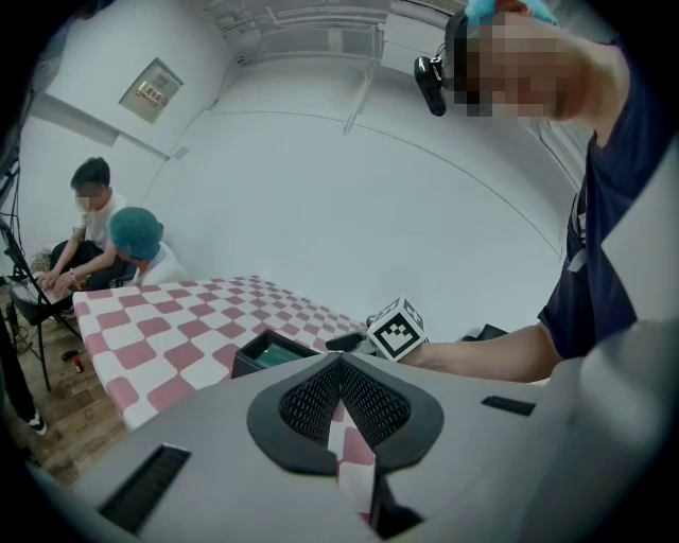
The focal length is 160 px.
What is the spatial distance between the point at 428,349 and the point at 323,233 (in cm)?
92.9

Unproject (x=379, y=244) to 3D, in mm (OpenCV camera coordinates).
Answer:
(265, -176, 1024)

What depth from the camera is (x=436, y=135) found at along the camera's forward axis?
37.28 inches

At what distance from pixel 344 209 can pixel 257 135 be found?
1.065 metres

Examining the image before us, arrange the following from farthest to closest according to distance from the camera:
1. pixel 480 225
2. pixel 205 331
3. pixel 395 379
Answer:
pixel 480 225, pixel 205 331, pixel 395 379

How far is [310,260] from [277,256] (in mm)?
241

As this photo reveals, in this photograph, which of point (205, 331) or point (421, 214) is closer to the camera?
point (205, 331)

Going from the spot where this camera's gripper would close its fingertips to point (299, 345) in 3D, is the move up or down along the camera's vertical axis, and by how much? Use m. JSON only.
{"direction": "down", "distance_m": 0.132}

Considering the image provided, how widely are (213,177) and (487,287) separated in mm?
2466

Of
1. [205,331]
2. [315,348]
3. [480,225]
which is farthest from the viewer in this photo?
[480,225]

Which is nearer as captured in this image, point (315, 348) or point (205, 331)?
point (205, 331)

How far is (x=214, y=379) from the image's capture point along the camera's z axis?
24.5 cm

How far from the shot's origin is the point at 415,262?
1.013 metres

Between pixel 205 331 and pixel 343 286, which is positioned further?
pixel 343 286

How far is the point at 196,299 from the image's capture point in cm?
46.8

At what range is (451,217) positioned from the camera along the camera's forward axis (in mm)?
976

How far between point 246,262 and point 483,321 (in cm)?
190.7

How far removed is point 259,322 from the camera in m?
0.542

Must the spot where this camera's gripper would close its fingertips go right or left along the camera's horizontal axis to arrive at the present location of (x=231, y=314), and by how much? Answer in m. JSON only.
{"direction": "left", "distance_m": 0.395}

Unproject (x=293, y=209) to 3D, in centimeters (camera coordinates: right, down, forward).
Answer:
(-31.7, -43.2, 105.2)

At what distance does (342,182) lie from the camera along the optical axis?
3.344 ft

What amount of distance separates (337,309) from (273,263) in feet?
1.815

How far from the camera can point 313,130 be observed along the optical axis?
1.012m

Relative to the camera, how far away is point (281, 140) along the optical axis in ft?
3.391

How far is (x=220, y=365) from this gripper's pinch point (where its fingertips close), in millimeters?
369

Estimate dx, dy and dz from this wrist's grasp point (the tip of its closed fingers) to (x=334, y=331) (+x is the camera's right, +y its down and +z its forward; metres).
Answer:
(-0.028, 0.241, 0.641)

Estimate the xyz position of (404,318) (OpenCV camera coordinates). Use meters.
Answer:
(0.094, 0.068, 0.215)
